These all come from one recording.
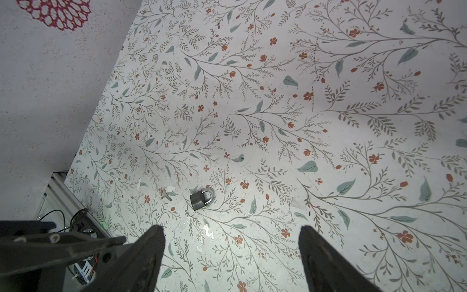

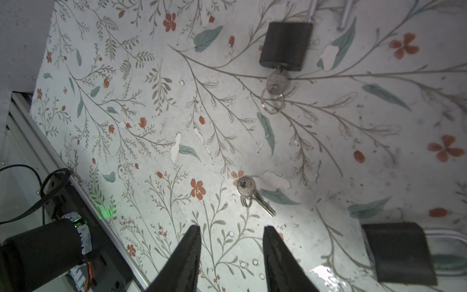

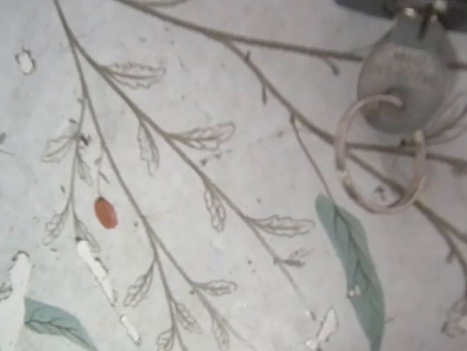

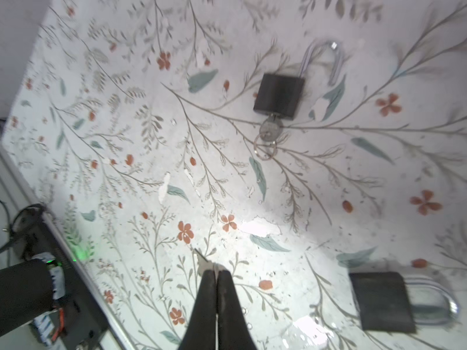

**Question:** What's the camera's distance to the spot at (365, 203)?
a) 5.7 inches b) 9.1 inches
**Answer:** a

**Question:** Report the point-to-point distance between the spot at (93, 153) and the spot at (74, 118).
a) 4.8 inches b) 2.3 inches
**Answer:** b

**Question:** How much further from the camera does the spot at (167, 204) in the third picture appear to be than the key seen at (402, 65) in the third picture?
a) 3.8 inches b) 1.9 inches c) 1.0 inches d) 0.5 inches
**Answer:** c

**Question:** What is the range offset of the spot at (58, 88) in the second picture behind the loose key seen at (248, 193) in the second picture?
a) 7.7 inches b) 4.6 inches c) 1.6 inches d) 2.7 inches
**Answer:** b

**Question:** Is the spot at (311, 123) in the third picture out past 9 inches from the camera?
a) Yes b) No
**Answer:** b

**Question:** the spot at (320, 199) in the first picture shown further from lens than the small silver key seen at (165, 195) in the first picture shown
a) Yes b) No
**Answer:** b

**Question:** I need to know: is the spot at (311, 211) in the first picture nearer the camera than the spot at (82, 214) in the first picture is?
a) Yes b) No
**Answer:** a

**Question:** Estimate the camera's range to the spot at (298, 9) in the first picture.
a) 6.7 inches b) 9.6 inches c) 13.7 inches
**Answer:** c

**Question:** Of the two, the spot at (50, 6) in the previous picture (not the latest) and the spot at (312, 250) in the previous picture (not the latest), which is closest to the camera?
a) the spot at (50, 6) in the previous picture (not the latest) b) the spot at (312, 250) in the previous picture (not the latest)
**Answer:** b

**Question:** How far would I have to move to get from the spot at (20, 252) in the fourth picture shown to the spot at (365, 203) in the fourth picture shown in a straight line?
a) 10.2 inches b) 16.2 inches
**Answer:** b

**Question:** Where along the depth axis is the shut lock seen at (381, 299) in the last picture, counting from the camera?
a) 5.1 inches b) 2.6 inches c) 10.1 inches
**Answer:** a

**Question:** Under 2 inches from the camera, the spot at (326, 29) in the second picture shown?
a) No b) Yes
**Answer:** a

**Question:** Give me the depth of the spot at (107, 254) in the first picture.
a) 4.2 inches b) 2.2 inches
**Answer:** a

